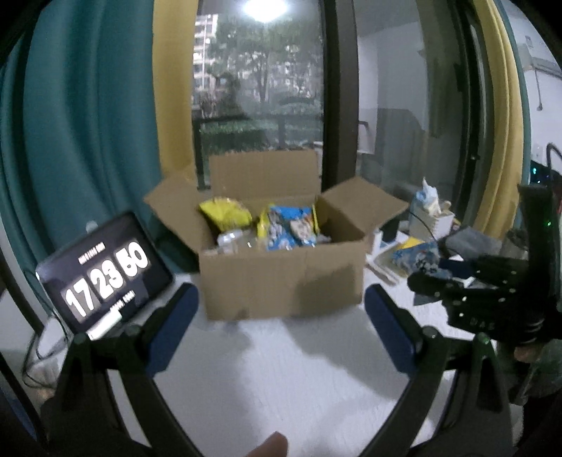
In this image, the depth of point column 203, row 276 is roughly 11 inches.
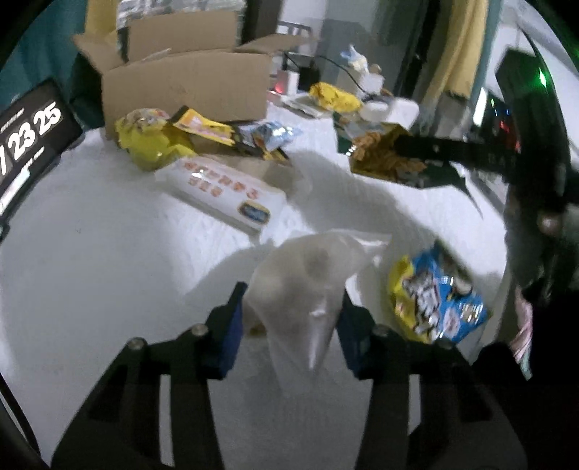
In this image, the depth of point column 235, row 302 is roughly 4 inches.
